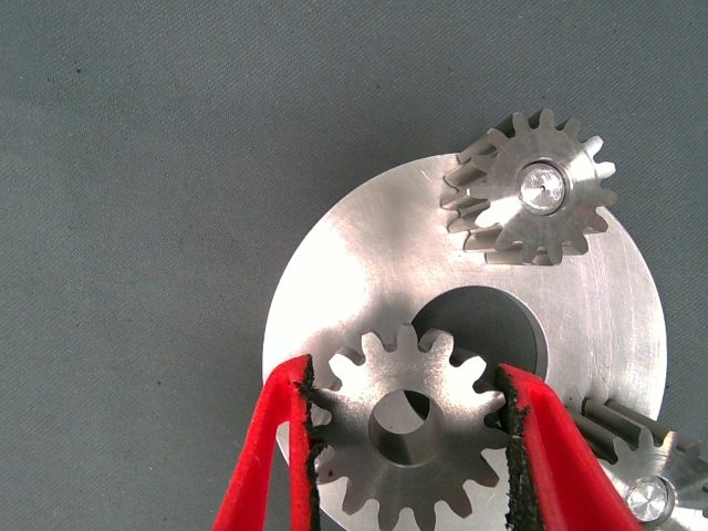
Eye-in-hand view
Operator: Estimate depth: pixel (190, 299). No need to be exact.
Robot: 5 in
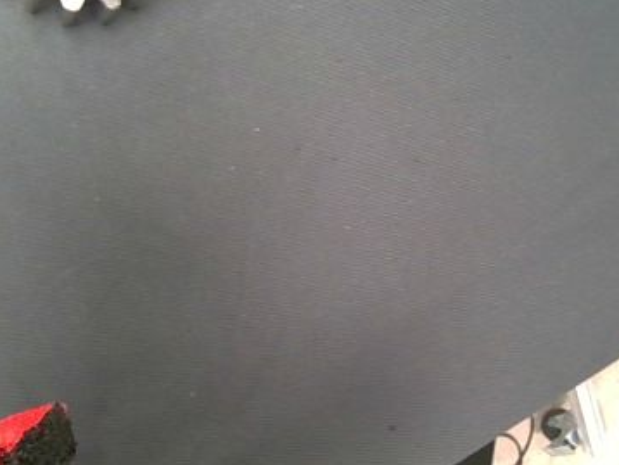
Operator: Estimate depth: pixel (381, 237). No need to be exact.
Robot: 8 in
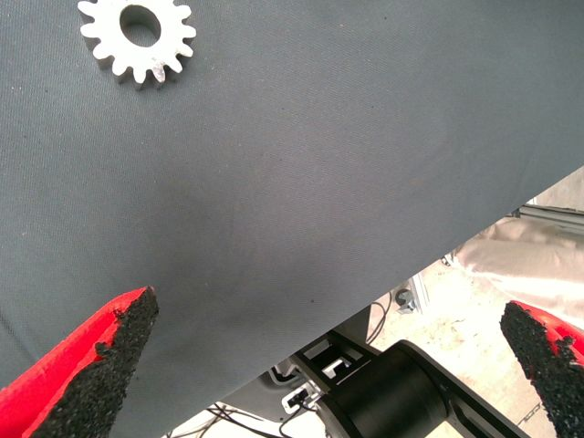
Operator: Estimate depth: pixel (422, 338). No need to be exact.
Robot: 57 in
